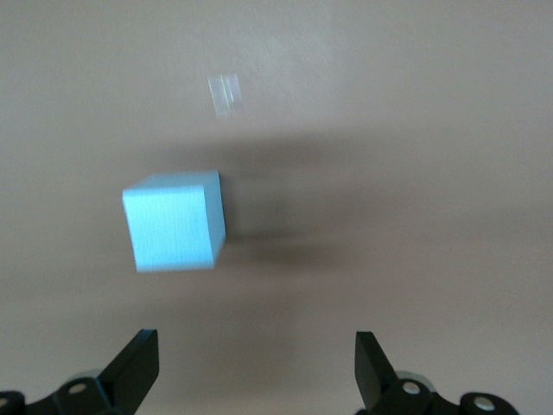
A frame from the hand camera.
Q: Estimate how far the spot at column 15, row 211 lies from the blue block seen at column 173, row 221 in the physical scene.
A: 7.1 inches
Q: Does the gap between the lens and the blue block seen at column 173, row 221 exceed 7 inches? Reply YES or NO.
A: YES
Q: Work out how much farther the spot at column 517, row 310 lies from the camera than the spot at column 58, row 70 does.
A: 3.1 inches
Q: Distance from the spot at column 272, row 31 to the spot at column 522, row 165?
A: 9.4 inches
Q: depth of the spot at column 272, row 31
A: 9.9 inches
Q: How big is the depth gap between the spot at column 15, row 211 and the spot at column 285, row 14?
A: 1.9 inches
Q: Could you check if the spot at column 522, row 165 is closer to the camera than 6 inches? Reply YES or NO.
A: NO
